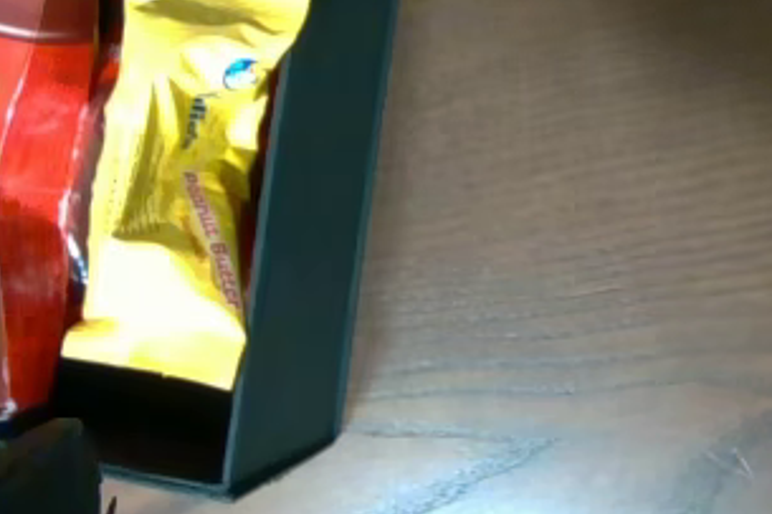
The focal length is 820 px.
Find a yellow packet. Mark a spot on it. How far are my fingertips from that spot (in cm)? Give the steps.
Where the fingertips would meet: pixel (484, 483), depth: about 9.5 cm
Yellow packet: pixel (208, 34), depth: about 23.3 cm
Ahead = object depth - fingertip depth = 23.3 - 9.5 = 13.8 cm
Right of the fingertips: about -7.9 cm
Down from the fingertips: about -7.7 cm
Distance = sqrt(ahead^2 + right^2 + down^2) = sqrt(13.8^2 + (-7.9)^2 + (-7.7)^2) = 17.7 cm
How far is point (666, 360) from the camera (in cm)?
28.1
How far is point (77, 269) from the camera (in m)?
0.257
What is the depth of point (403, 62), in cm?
30.9
